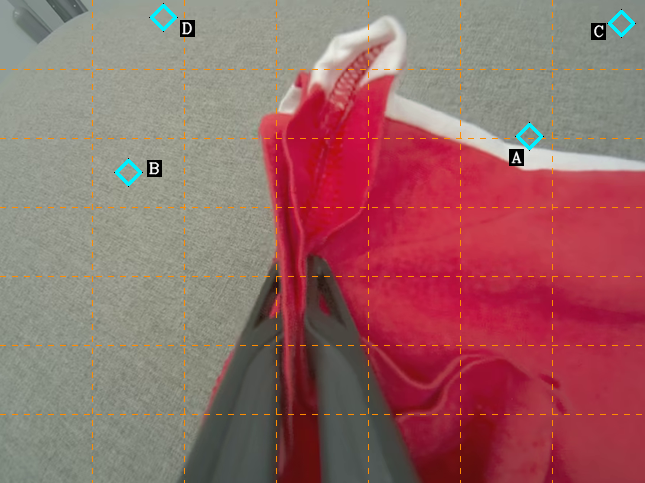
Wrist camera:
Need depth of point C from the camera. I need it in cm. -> 20.8 centimeters or so.
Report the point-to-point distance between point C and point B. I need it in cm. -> Close to 29.5 centimeters.
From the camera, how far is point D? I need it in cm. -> 32.7 centimeters.
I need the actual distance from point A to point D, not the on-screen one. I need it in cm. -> Looks like 32.4 centimeters.
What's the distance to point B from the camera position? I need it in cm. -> About 23.3 centimeters from the camera.
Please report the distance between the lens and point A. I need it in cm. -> I'd estimate 17.8 centimeters.
